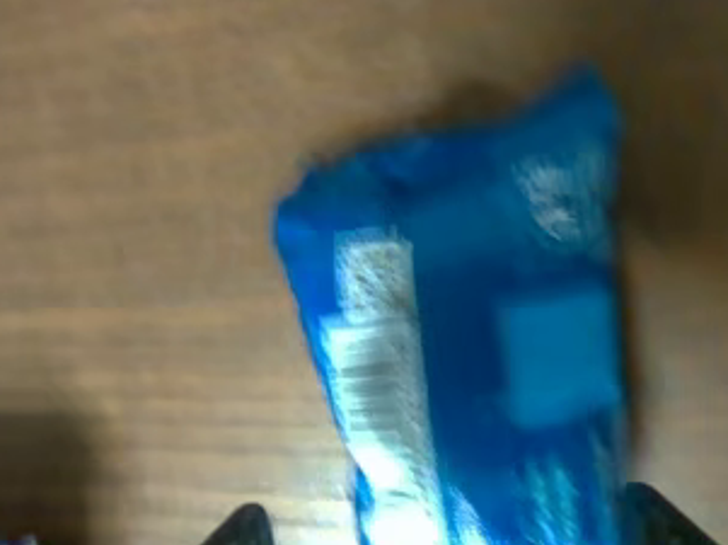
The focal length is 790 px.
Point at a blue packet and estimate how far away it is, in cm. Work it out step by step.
Position in the image: (446, 245)
Opposite edges: (330, 400), (622, 391)
Span in pixels = sqrt((622 - 330)^2 + (400 - 391)^2) = 292 px
True span ≈ 4.5 cm
Distance from the camera = focal length * true span / span in pixels = 790 * 4.5 / 292 = 12.2 cm
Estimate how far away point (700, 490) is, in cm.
14.0
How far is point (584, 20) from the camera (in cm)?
13.5
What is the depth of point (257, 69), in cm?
15.0
